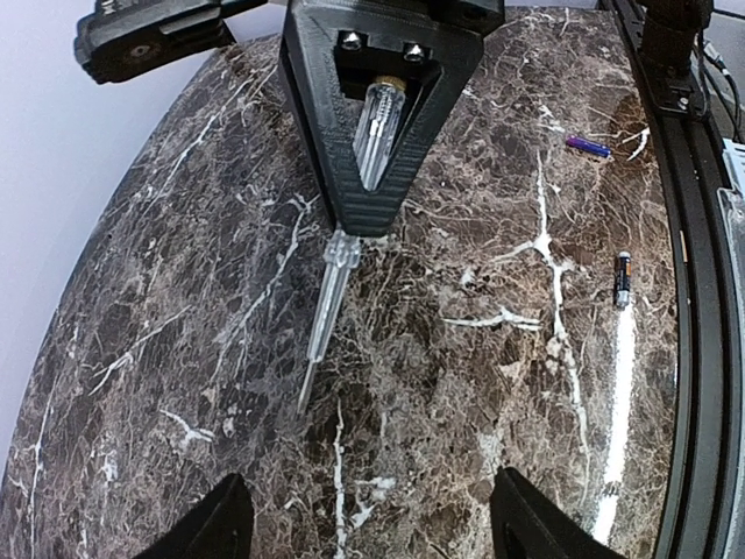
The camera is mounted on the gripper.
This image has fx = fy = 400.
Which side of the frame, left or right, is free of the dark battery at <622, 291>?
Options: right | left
left
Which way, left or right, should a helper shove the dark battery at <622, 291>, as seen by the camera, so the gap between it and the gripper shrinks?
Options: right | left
left
